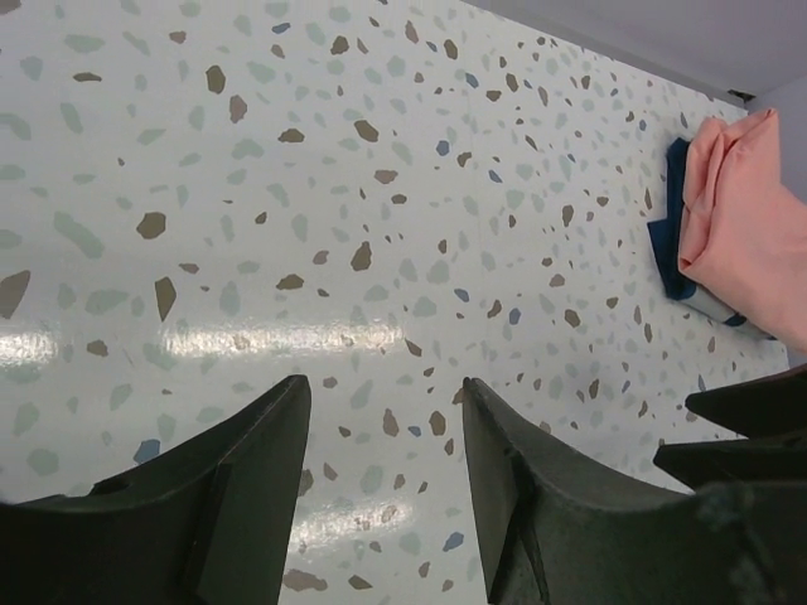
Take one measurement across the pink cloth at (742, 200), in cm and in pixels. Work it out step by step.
Real size ≈ 21.6 cm
Edge pixels: (742, 120), (742, 313)
Size in the image = 313 - 120 = 193 px
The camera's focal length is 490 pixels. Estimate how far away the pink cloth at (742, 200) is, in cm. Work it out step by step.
Distance from the camera = focal length * real size / size in the image = 490 * 21.6 / 193 = 54.8 cm
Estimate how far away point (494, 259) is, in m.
0.428
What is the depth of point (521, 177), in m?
0.459
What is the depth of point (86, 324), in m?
0.274
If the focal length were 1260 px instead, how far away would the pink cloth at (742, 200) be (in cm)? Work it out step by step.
Distance from the camera = focal length * real size / size in the image = 1260 * 21.6 / 193 = 141.0 cm
